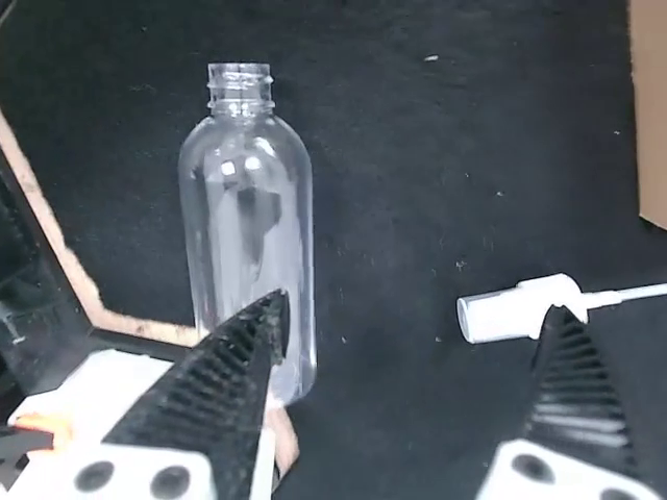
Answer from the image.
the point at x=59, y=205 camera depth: 18 centimeters
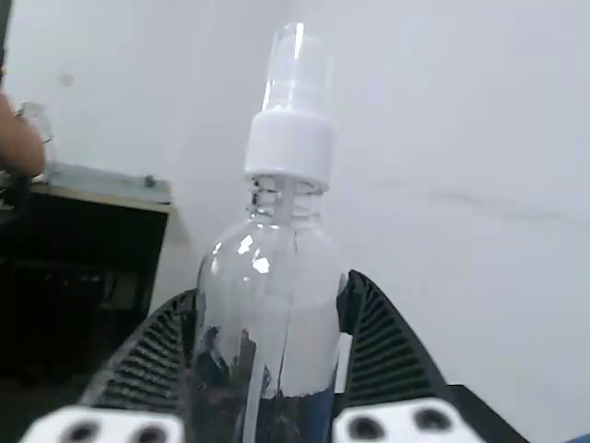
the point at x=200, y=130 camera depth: 176 centimeters
